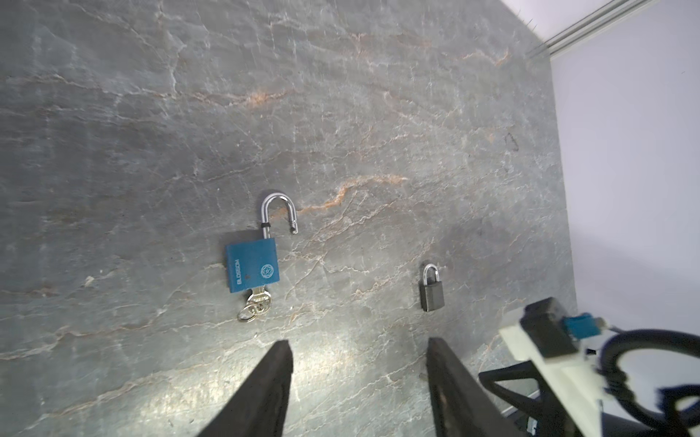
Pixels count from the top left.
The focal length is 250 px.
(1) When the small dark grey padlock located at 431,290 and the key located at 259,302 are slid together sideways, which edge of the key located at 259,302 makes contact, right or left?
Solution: right
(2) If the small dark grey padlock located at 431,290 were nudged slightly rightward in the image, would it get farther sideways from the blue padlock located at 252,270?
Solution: yes
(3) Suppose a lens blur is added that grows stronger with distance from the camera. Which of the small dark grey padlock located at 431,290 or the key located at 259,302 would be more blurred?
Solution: the small dark grey padlock
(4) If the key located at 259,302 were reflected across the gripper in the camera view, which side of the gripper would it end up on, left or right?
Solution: right
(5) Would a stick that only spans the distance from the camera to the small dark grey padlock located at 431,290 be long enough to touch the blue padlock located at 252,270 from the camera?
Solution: yes
